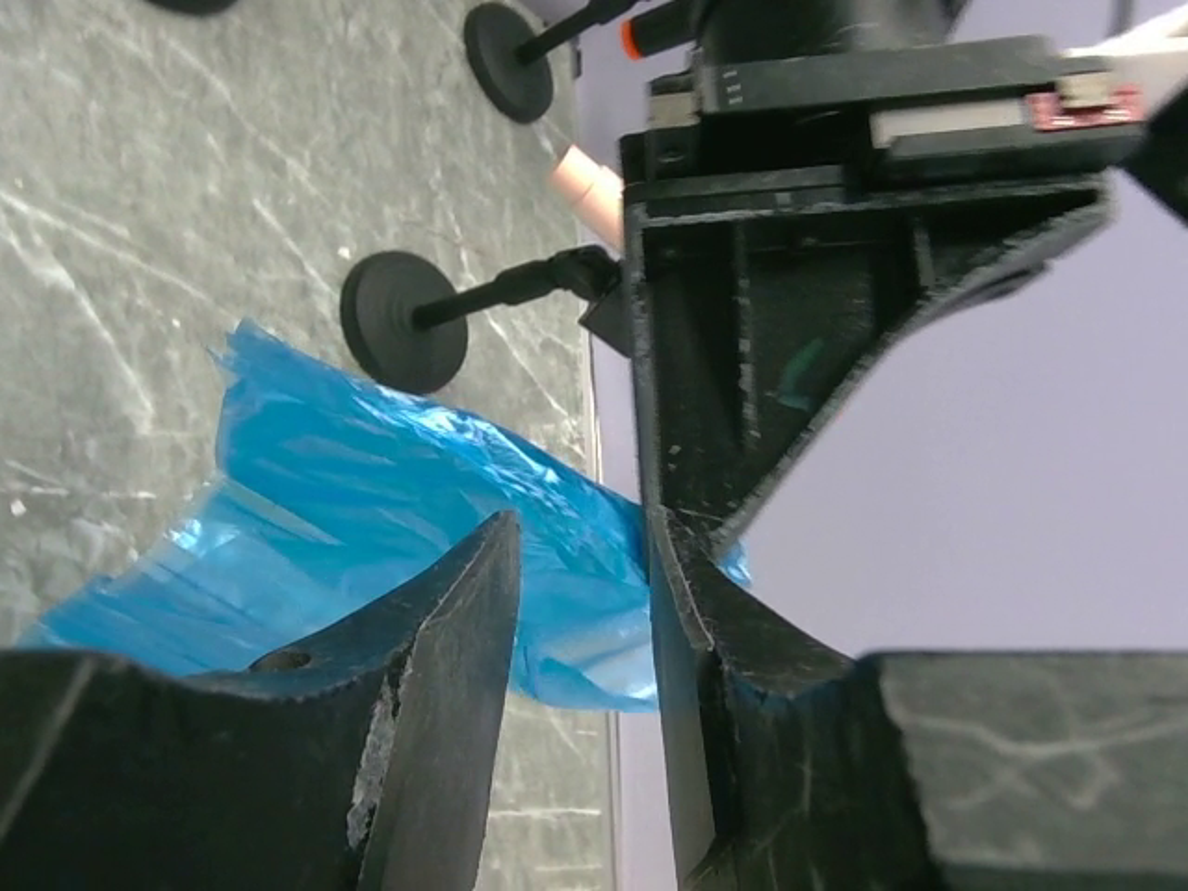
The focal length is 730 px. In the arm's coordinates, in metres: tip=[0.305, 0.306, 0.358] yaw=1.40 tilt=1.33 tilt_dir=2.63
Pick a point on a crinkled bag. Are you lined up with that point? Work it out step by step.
Crinkled bag: at (385, 463)
Where the gripper would land if lowered straight down: (21, 596)
Error right in the image ≈ -0.018 m, after correcting for the viewing angle (in raw pixels, the point is right of the landing spot)
Error up in the image ≈ 0.017 m
Image right, in the arm's axes = (cos(yaw), sin(yaw)) = (cos(1.40), sin(1.40)) = (0.170, 0.985)
Image up, in the arm's axes = (-sin(yaw), cos(yaw)) = (-0.985, 0.170)
Move = error right · image right + error up · image up = -0.018 · (0.170, 0.985) + 0.017 · (-0.985, 0.170) = (-0.020, -0.015) m
Goal = tip + move = (0.305, 0.306) + (-0.020, -0.015) = (0.285, 0.291) m
Length of the move = √((-0.020)² + (-0.015)²) = 0.025 m
Lined up (within 0.02 m)? 0.025 ≥ 0.02, so no
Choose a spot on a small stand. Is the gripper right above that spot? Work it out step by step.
Small stand: at (401, 314)
Where the gripper would land if lowered straight down: (21, 596)
Error right in the image ≈ 0.185 m
Error up in the image ≈ 0.215 m
Image right, in the arm's axes = (cos(yaw), sin(yaw)) = (cos(1.40), sin(1.40)) = (0.170, 0.985)
Image up, in the arm's axes = (-sin(yaw), cos(yaw)) = (-0.985, 0.170)
Move = error right · image right + error up · image up = 0.185 · (0.170, 0.985) + 0.215 · (-0.985, 0.170) = (-0.180, 0.219) m
Goal = tip + move = (0.305, 0.306) + (-0.180, 0.219) = (0.125, 0.525) m
Length of the move = √((-0.180)² + 0.219²) = 0.283 m
Lined up (within 0.02 m)? 0.283 ≥ 0.02, so no
